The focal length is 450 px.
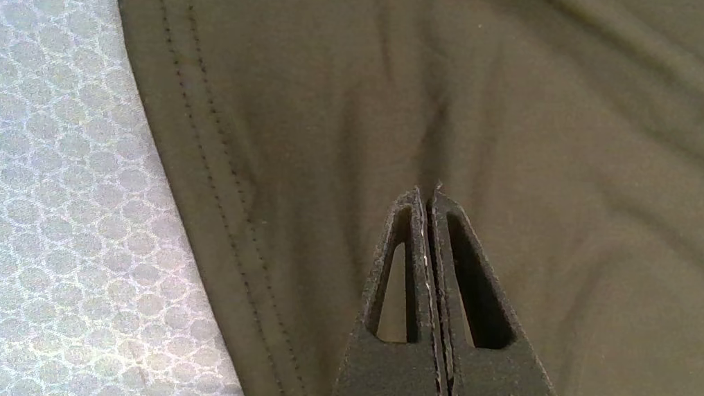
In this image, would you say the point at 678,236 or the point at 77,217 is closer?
the point at 77,217

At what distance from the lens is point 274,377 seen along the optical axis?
145 millimetres

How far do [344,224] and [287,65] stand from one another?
54mm

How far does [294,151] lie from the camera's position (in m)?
0.15

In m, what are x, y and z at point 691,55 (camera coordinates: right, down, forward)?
(0.139, -0.059, 0.177)

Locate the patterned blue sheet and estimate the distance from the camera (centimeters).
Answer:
(44,209), 12.9 centimeters

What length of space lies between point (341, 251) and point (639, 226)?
128 mm

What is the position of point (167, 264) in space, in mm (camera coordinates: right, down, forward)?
(-55, 20, 139)

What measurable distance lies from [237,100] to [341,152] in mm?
36

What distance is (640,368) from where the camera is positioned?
7.31 inches

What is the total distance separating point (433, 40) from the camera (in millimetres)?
155

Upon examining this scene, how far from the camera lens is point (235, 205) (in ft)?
0.46

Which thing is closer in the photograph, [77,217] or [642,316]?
[77,217]

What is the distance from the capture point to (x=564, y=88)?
6.61 inches

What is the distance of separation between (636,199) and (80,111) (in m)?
0.20

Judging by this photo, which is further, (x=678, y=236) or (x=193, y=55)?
(x=678, y=236)

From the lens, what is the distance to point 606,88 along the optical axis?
0.563ft

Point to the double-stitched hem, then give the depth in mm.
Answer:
[218,196], 140 mm

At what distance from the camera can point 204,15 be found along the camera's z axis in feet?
0.45
